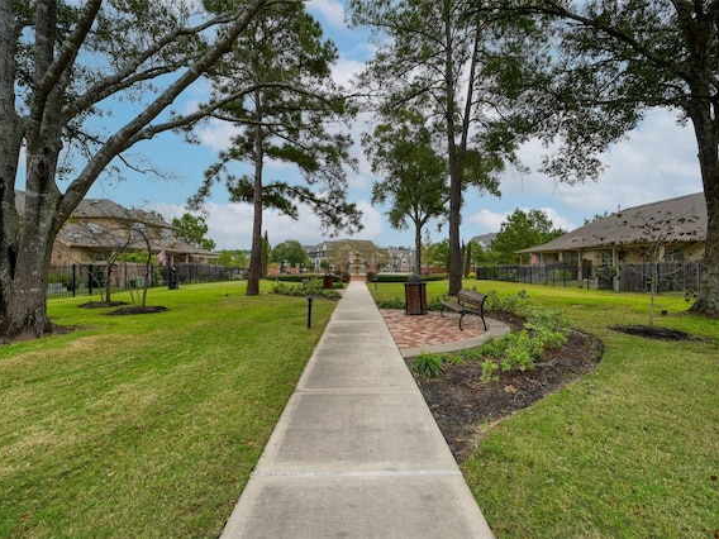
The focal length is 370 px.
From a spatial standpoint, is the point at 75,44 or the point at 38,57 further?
the point at 38,57

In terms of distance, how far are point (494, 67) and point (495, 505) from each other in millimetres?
13546

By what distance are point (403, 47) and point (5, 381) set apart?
48.5 feet

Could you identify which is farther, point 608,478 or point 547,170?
point 547,170

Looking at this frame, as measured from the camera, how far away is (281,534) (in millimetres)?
2044

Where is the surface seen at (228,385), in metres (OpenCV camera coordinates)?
(-1.68, 1.48, 4.69)

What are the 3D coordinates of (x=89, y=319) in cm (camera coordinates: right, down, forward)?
(-759, 141, 1029)

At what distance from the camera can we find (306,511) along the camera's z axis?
2245 millimetres

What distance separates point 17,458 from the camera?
117 inches

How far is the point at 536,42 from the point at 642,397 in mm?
10867

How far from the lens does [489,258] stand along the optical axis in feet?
161

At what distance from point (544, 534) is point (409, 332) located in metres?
6.22

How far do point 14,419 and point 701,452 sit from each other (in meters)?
6.35

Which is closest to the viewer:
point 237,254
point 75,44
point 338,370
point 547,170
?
point 338,370

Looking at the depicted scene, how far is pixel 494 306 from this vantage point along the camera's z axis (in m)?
11.4

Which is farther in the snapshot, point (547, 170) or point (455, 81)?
point (455, 81)

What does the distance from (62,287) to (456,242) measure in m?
20.5

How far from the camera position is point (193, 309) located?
12748 millimetres

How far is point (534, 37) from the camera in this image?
10.7m

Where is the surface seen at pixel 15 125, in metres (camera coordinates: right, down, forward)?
(-7.46, -3.11, 7.95)

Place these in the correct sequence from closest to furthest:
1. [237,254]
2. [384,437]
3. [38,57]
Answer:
[384,437]
[38,57]
[237,254]

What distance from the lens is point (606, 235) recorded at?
27600mm

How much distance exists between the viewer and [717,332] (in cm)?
781
